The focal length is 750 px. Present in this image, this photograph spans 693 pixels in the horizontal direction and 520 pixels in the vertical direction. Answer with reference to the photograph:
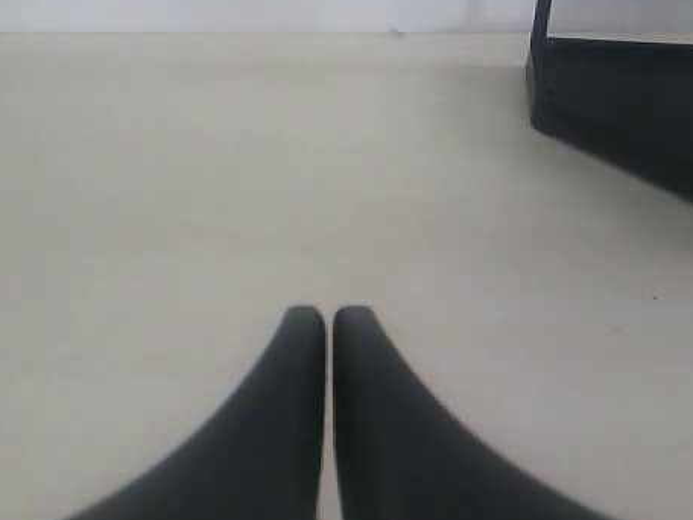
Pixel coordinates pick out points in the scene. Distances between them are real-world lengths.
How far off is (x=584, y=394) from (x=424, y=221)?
14.2 centimetres

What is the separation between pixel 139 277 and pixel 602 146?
30.2cm

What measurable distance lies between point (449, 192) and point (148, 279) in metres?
0.188

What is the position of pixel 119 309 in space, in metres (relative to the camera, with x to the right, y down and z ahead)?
(-0.117, 0.025, 0.390)

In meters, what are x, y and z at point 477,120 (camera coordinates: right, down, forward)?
(0.095, -0.100, 0.534)

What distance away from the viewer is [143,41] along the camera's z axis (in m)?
0.666

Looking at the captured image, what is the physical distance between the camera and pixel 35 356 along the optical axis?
366 mm

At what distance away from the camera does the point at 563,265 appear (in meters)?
0.408

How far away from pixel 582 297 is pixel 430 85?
0.256 m

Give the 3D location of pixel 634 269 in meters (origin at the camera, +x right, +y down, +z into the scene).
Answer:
(0.153, 0.005, 0.404)

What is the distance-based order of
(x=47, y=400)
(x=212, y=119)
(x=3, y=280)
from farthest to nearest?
(x=212, y=119) > (x=3, y=280) > (x=47, y=400)

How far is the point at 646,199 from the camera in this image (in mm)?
453

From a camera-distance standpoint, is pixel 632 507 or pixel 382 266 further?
pixel 382 266

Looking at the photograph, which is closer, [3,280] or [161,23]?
[3,280]

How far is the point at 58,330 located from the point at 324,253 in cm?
14.3

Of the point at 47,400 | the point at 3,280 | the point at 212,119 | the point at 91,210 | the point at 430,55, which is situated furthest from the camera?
the point at 430,55

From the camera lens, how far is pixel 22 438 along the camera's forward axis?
1.088 feet

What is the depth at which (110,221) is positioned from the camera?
1.470ft

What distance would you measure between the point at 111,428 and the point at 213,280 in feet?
0.327

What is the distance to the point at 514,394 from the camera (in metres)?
0.341

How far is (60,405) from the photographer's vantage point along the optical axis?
1.127 feet

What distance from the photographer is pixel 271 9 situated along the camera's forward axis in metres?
0.661
